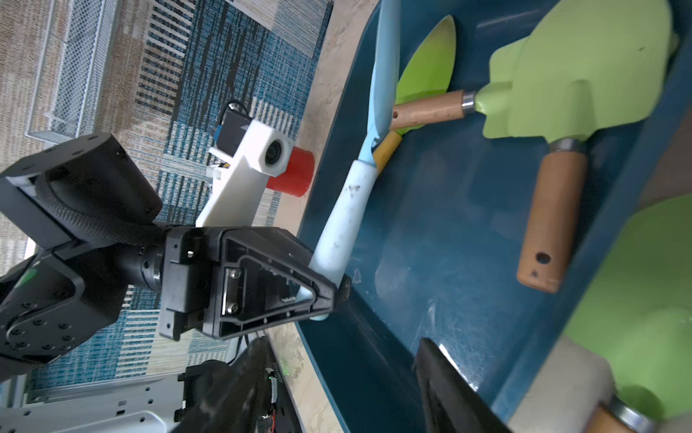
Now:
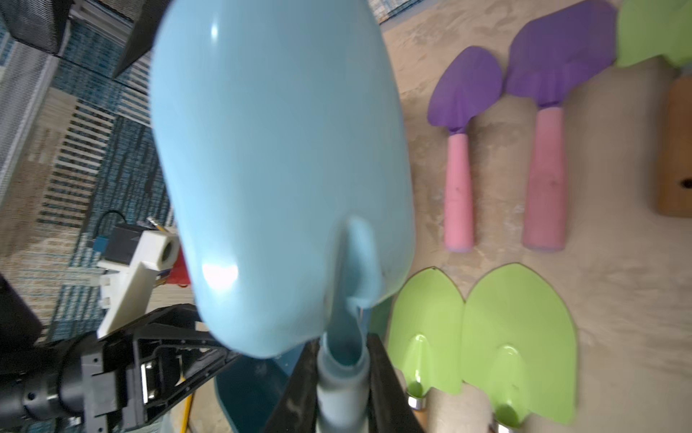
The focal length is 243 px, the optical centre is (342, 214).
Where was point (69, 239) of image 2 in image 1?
[163, 125]
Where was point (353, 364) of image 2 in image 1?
moved
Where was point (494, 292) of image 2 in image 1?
out of view
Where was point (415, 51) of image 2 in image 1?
out of view
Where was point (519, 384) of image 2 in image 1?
out of view
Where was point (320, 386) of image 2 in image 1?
moved
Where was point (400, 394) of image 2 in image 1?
on the gripper
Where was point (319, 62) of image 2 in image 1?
out of view
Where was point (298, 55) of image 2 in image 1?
out of view
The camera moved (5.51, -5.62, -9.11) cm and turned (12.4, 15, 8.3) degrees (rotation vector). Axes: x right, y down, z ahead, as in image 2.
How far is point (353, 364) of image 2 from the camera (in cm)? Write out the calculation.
Same point in image 1: it moved, so can't triangulate
Depth ≈ 7.8 cm
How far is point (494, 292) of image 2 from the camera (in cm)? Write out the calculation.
Same point in image 1: out of view, so can't triangulate
Depth ≈ 21.0 cm
